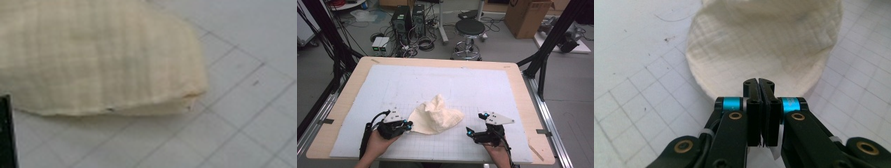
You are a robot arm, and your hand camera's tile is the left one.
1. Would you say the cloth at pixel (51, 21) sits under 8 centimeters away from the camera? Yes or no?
No.
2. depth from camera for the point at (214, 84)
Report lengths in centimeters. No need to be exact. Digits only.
20
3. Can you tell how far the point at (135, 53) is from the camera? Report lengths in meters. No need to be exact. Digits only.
0.17
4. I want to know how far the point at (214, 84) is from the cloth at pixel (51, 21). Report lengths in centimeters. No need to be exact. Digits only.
9
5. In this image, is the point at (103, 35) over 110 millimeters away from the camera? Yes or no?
Yes.
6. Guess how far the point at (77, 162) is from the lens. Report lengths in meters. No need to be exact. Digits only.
0.17
